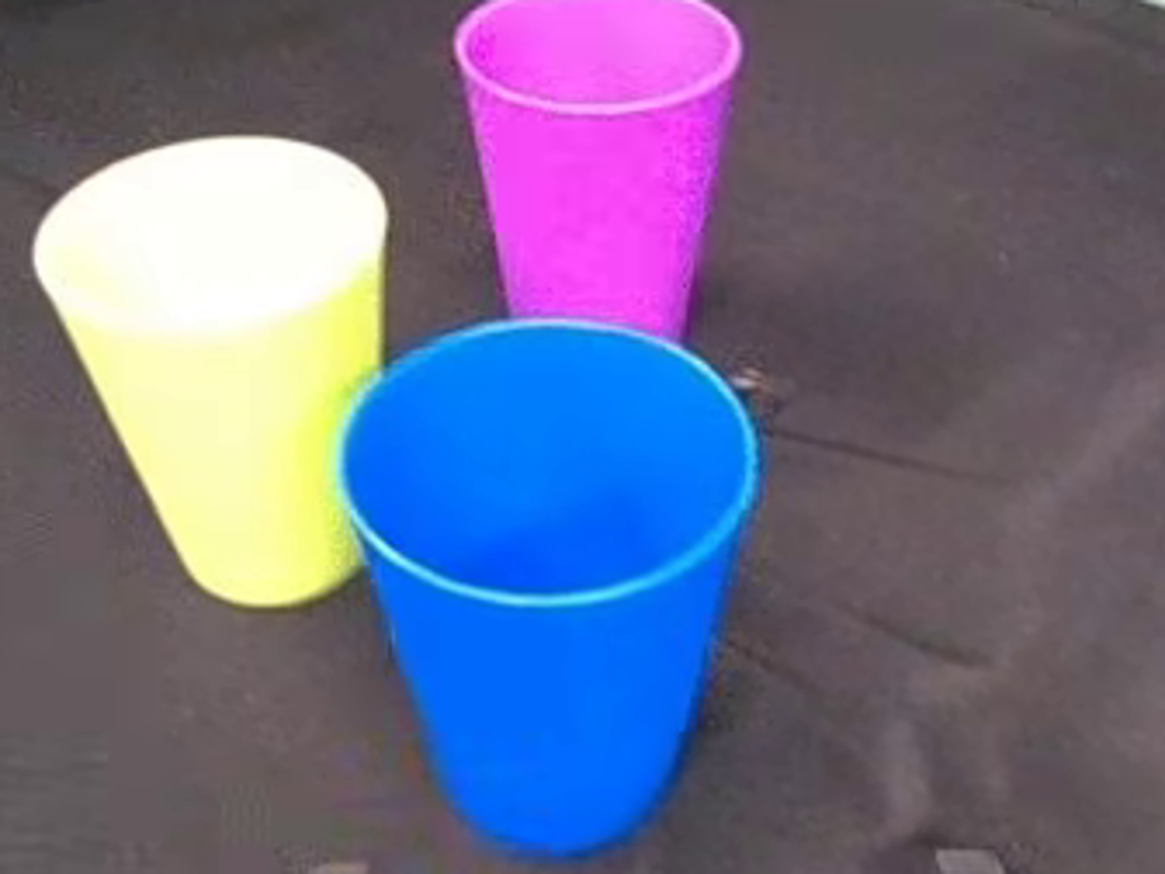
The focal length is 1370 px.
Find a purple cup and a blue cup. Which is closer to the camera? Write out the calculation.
Purple cup: at (608, 175), depth ≈ 29.5 cm
Blue cup: at (546, 473), depth ≈ 24.8 cm
Comparison: 24.8 < 29.5
Closer: blue cup
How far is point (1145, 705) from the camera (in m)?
0.271
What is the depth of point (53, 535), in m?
0.308
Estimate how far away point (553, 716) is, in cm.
20.7
